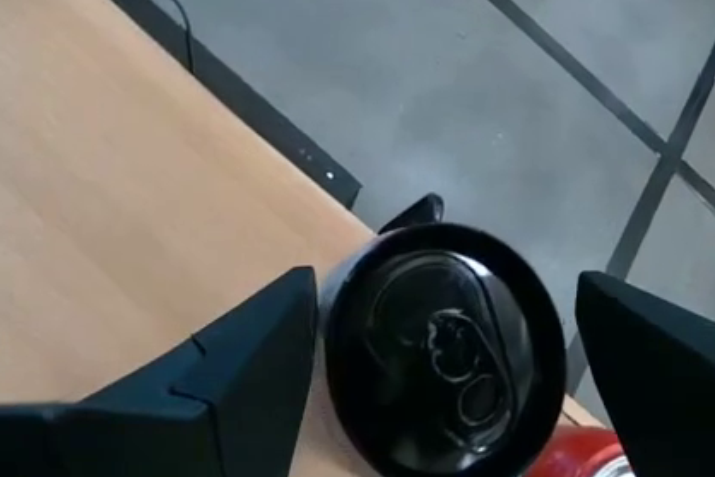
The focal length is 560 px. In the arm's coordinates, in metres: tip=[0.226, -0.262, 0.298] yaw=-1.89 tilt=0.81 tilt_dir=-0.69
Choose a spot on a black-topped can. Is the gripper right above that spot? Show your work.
Black-topped can: at (443, 349)
Going straight down, the gripper lands at: (448, 295)
Offset right in the image: about -0.001 m
Offset up in the image: about -0.011 m
Image right, in the arm's axes = (cos(yaw), sin(yaw)) = (cos(-1.89), sin(-1.89)) = (-0.314, -0.949)
Image up, in the arm's axes = (-sin(yaw), cos(yaw)) = (0.949, -0.314)
Move = offset right * image right + offset up * image up = -0.001 * (-0.314, -0.949) + (-0.011) * (0.949, -0.314) = (-0.010, 0.004) m
Goal = tip + move = (0.226, -0.262) + (-0.010, 0.004) = (0.216, -0.258) m
Distance to move = sqrt((-0.010)^2 + 0.004^2) = 0.011 m
Lined up (within 0.02 m)? 0.011 < 0.02, so yes
